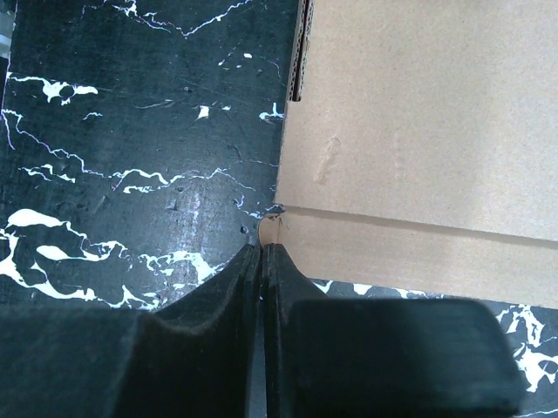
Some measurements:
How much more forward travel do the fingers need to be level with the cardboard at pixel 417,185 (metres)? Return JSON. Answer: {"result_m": 0.018}
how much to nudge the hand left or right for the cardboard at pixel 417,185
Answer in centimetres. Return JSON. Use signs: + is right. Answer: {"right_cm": 6.7}
